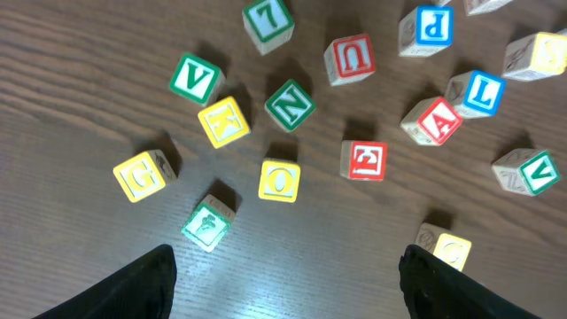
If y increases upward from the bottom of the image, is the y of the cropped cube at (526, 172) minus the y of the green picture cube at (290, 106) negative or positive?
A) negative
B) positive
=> A
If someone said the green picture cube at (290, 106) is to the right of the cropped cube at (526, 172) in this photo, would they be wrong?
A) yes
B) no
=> A
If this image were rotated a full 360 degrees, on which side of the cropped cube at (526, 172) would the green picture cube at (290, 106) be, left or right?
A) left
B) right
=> A
